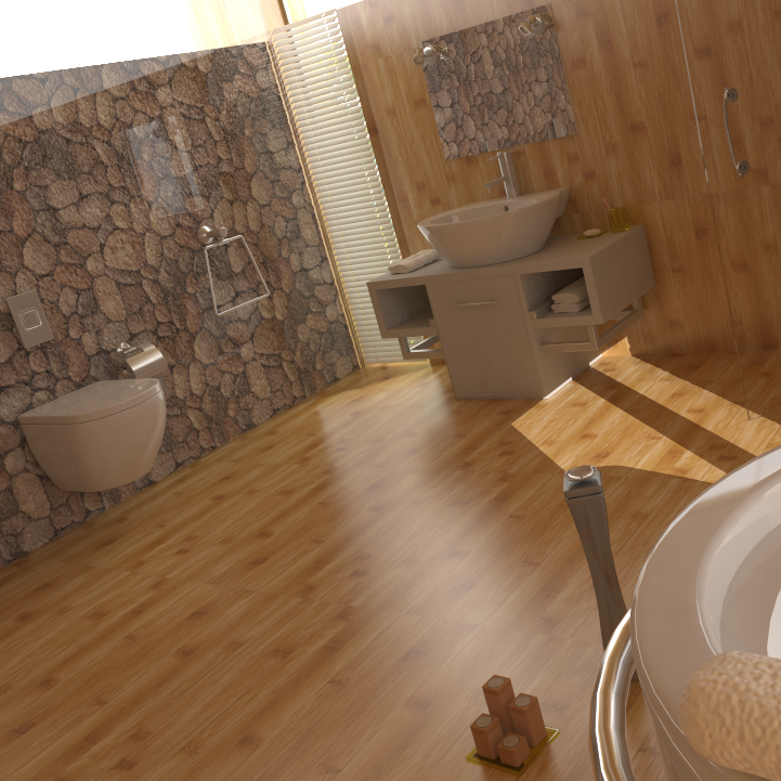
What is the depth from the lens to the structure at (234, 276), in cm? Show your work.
Edge pixels: (205, 225), (221, 315)
Physical size parallel to the image plane ≈ 41.3 cm
Size in pixels = √((221 - 205)² + (315 - 225)²) = 91 px
Focal length ≈ 960 px
Depth = focal length · physical size / size in pixels = 960 · 41.3 / 91 = 435.7 cm
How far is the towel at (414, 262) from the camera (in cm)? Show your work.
Edge pixels: (389, 272), (438, 252)
Physical size parallel to the image plane ≈ 24.1 cm
Size in pixels = √((438 - 389)² + (272 - 252)²) = 53 px
Depth = focal length · physical size / size in pixels = 960 · 24.1 / 53 = 436.5 cm
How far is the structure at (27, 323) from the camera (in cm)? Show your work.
Edge pixels: (20, 293), (39, 343)
Physical size parallel to the image plane ≈ 20.4 cm
Size in pixels = √((39 - 20)² + (343 - 293)²) = 53 px
Depth = focal length · physical size / size in pixels = 960 · 20.4 / 53 = 369.5 cm
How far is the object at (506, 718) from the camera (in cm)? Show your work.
Edge pixels: (508, 677), (483, 764)
Physical size parallel to the image plane ≈ 18.0 cm
Size in pixels = √((508 - 483)² + (764 - 677)²) = 91 px
Depth = focal length · physical size / size in pixels = 960 · 18.0 / 91 = 189.9 cm
